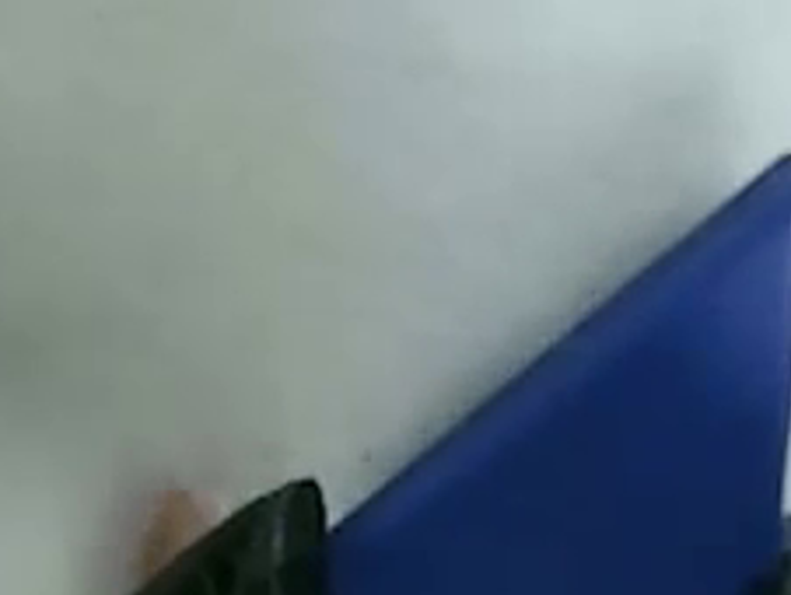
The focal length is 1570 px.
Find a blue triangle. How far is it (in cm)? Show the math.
Location: (554, 568)
Endpoints: (363, 506), (777, 556)
Size in the image = √((777 - 363)² + (556 - 506)²) = 417 px
Real size ≈ 3.1 cm
Distance from the camera = focal length · real size / size in the image = 1570 · 3.1 / 417 = 11.7 cm
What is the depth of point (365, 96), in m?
0.109
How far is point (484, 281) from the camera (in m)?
0.115
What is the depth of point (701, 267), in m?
0.107
